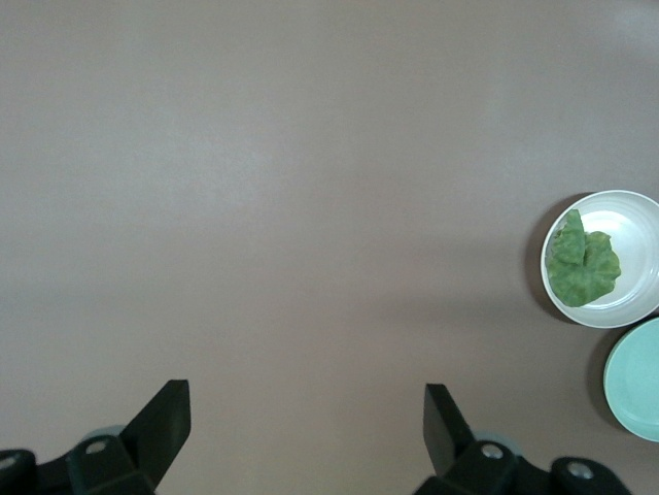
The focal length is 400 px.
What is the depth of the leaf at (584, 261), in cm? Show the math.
Physical size ~ 11.3 cm
Edges: (562, 301), (602, 232)
Size in pixels = sqrt((602 - 562)**2 + (301 - 232)**2) = 80 px
Distance = focal length * physical size / size in pixels = 400 * 11.3 / 80 = 56.5 cm
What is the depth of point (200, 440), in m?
0.629
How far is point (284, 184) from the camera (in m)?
0.579
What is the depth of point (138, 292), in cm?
60.1
